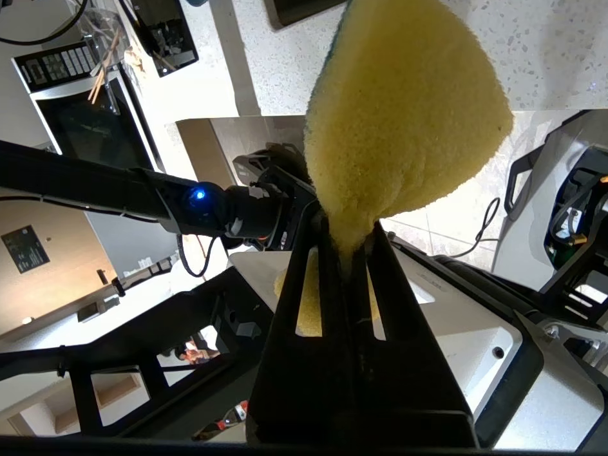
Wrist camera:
In the depth comparison of the spot at pixel column 224, row 371 and the spot at pixel column 16, row 311, the closer one is the spot at pixel column 224, row 371.
Comparing the spot at pixel column 15, row 266 and the spot at pixel column 247, row 57, the smaller distance from the camera belongs to the spot at pixel column 247, row 57.
The spot at pixel column 594, row 417 is at a depth of 34 centimeters.
